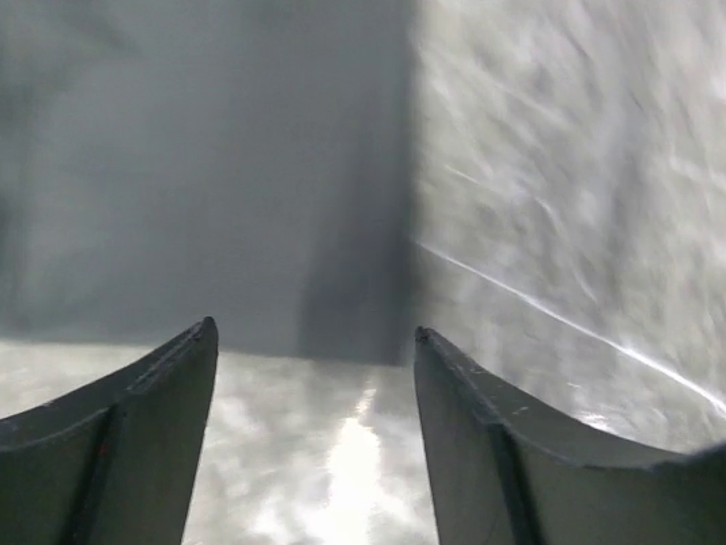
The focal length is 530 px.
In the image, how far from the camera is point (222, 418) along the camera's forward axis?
237 millimetres

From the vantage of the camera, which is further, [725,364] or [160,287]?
[160,287]

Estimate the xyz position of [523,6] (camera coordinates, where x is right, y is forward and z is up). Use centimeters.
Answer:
(6.9, 23.1, 11.5)

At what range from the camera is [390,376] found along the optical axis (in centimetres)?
22.7

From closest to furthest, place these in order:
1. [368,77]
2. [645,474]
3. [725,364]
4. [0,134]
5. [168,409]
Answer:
[645,474]
[168,409]
[725,364]
[368,77]
[0,134]

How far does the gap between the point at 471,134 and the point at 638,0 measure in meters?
0.09

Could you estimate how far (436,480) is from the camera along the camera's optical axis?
0.12 metres

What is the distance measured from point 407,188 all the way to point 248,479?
0.15 meters

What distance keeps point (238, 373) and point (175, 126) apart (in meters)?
0.12

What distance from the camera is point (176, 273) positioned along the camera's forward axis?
245mm

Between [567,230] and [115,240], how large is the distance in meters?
0.21

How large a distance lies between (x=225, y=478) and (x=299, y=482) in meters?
0.04

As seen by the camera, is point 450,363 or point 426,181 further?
point 426,181

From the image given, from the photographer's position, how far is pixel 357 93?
0.24 m

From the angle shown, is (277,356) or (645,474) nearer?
(645,474)

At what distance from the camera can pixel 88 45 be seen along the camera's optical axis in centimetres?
26.2

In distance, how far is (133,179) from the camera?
25.2 cm

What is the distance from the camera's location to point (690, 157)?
216 mm

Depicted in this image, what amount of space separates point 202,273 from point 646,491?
0.22 metres

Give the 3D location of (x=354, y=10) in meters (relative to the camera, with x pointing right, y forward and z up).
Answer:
(-0.004, 0.242, 0.120)

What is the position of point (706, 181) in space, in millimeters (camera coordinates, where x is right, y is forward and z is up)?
(136, 215, 36)

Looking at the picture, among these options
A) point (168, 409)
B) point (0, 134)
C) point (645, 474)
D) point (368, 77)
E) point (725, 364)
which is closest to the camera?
point (645, 474)

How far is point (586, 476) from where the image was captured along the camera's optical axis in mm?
48
